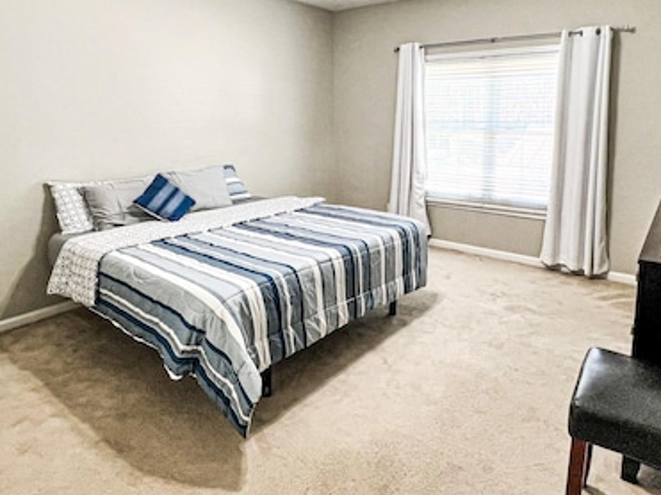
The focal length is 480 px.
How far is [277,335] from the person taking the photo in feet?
7.65

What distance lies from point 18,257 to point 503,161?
3881mm

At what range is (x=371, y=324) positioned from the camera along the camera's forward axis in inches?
128

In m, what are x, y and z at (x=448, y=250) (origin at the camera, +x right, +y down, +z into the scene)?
(1.17, -0.01, 4.81)

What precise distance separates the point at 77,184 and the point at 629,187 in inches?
162

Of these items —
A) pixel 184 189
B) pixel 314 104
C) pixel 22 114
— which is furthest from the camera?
pixel 314 104

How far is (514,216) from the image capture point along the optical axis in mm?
4369

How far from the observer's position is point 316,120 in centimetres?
518

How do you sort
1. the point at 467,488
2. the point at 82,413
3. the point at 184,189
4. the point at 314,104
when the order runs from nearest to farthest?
the point at 467,488
the point at 82,413
the point at 184,189
the point at 314,104

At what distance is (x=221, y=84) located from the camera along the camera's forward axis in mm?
4167

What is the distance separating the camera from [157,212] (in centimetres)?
343

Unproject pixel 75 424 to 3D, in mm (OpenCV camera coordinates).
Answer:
(-1124, 759, 2294)

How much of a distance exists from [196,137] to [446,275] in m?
2.43

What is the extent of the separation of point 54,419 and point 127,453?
18.7 inches

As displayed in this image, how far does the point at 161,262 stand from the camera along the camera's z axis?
2519mm

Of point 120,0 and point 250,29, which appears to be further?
point 250,29

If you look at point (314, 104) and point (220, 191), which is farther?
point (314, 104)

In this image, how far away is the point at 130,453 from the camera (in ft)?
6.94

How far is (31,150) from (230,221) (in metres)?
1.38

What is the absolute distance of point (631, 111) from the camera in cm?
356

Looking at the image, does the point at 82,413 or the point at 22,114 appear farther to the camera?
the point at 22,114

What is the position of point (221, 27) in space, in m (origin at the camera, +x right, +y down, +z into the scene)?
(-0.95, -1.94, 4.02)

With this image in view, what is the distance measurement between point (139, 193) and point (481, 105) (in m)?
3.06
